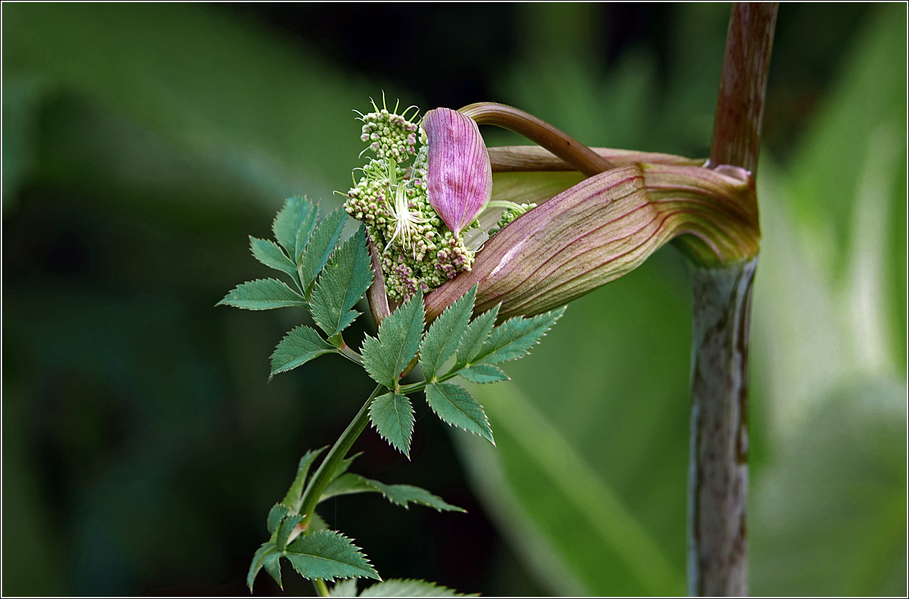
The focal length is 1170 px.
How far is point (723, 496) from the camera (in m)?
0.31
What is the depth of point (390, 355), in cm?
21.7
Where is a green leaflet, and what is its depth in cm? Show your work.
Location: (386, 492)
Opposite edges: (330, 484), (463, 510)
Span in pixels = sqrt((463 - 330)^2 + (510 - 484)^2) = 136 px
Actual span ≈ 2.8 cm
Distance = focal length * actual span / span in pixels = 1170 * 2.8 / 136 = 24.1 cm
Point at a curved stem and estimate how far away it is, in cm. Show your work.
Location: (539, 135)
Opposite edges: (466, 106), (612, 168)
Span in pixels = sqrt((612 - 466)^2 + (168 - 106)^2) = 159 px
Actual span ≈ 3.2 cm
Distance = focal length * actual span / span in pixels = 1170 * 3.2 / 159 = 23.5 cm
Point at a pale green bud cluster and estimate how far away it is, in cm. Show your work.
Location: (403, 210)
Opposite edges: (376, 110), (427, 290)
Span in pixels = sqrt((427 - 376)^2 + (290 - 110)^2) = 187 px
Actual span ≈ 3.6 cm
Distance = focal length * actual span / span in pixels = 1170 * 3.6 / 187 = 22.5 cm
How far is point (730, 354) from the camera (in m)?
0.29
